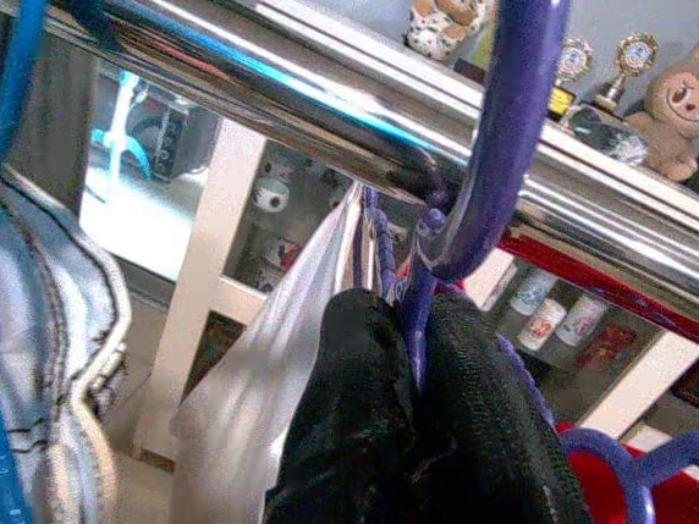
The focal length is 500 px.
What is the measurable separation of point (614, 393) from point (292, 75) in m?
0.787

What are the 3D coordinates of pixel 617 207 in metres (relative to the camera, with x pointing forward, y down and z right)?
(0.099, -0.011, 0.055)

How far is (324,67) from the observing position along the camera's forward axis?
0.097 metres

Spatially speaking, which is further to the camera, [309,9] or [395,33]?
[395,33]

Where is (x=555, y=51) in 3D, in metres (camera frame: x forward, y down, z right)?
(0.051, -0.022, 0.022)

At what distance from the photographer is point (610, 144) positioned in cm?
62.7

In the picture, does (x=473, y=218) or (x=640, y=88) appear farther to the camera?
(x=640, y=88)

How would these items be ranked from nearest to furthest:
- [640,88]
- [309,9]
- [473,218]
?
1. [473,218]
2. [309,9]
3. [640,88]

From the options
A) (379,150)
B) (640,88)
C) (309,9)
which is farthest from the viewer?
(640,88)

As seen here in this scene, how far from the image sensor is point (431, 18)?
2.651 feet

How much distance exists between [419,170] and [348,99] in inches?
0.77

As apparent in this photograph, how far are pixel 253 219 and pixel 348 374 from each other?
0.761 m

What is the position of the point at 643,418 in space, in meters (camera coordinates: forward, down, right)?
(0.778, 0.254, 0.476)

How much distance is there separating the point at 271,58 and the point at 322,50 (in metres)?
0.010

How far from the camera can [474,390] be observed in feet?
0.206

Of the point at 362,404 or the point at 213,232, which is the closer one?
the point at 362,404

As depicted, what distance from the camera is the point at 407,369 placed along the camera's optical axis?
68mm

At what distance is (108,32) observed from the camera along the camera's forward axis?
10.3 cm

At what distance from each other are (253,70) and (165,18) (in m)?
0.019

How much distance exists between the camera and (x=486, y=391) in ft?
0.205

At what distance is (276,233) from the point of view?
82.2 cm

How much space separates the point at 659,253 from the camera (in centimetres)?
9.9

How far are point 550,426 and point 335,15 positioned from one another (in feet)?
2.166
